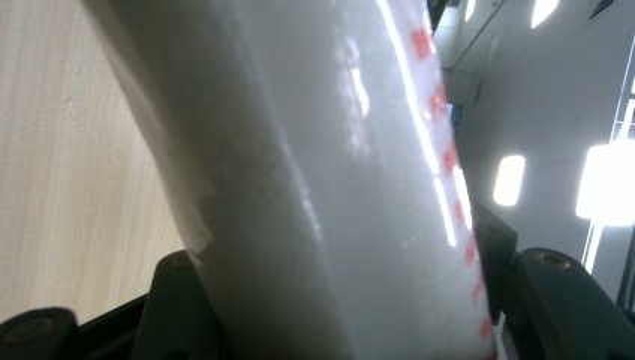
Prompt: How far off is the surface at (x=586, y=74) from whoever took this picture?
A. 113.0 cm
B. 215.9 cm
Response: B. 215.9 cm

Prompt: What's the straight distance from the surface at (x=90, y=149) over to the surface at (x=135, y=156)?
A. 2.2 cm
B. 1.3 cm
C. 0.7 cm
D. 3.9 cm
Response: D. 3.9 cm

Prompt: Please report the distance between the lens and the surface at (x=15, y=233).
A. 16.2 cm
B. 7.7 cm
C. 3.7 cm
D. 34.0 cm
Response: A. 16.2 cm

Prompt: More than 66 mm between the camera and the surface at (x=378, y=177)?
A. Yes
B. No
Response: B. No

